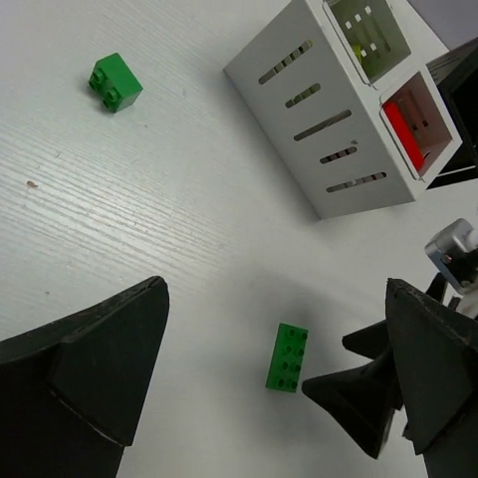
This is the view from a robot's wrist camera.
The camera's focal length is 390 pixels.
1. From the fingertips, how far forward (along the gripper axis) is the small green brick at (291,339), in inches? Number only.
3.7
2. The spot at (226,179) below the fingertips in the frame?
no
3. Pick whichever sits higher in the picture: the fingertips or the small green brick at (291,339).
the fingertips
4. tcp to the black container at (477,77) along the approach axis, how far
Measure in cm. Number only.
33.5
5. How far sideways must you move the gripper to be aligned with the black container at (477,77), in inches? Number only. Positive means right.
+8.3
